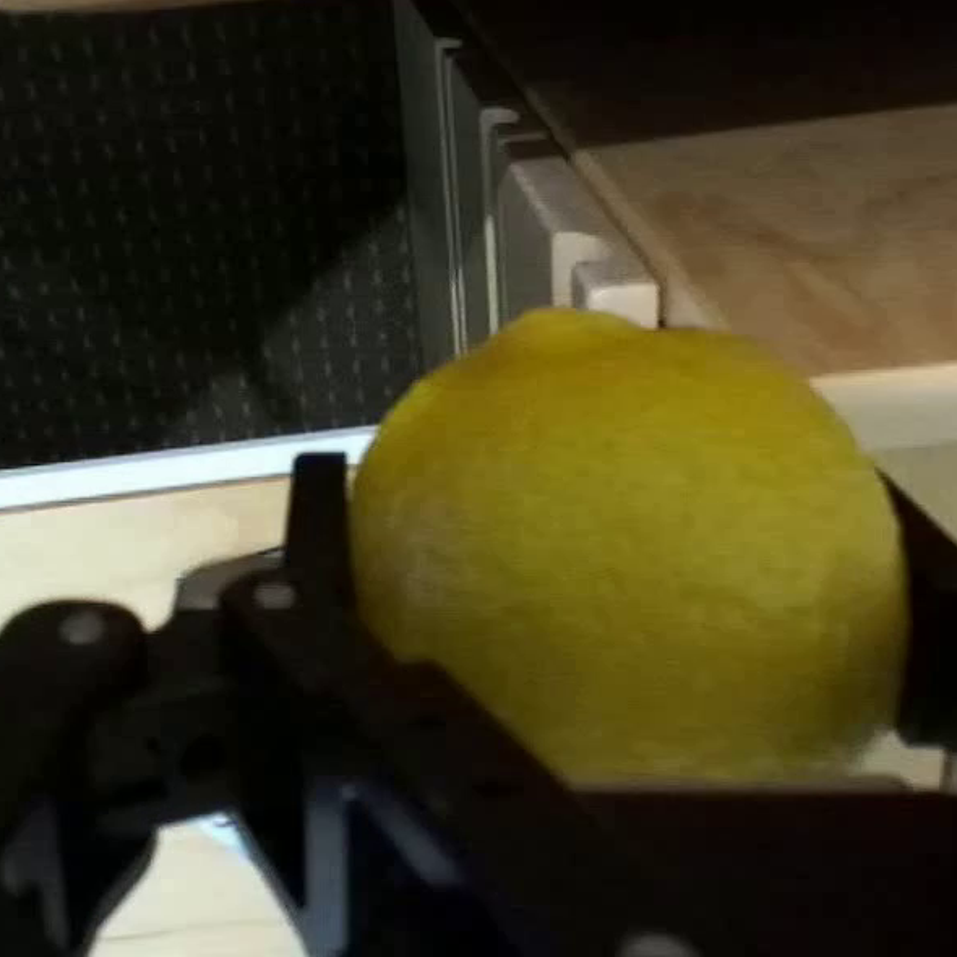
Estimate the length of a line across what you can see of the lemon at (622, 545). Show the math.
True size ~ 6.1 cm
Opposite edges: (354, 550), (898, 541)
Size in the image = sqrt((898 - 354)**2 + (550 - 541)**2) = 544 px
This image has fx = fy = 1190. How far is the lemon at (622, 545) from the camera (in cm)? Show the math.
Depth = focal length * true size / size in the image = 1190 * 6.1 / 544 = 13.3 cm
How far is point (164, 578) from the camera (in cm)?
29.6
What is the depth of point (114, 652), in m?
0.110
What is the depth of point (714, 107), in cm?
42.7
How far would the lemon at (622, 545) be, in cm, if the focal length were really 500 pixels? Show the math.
Depth = focal length * true size / size in the image = 500 * 6.1 / 544 = 5.6 cm
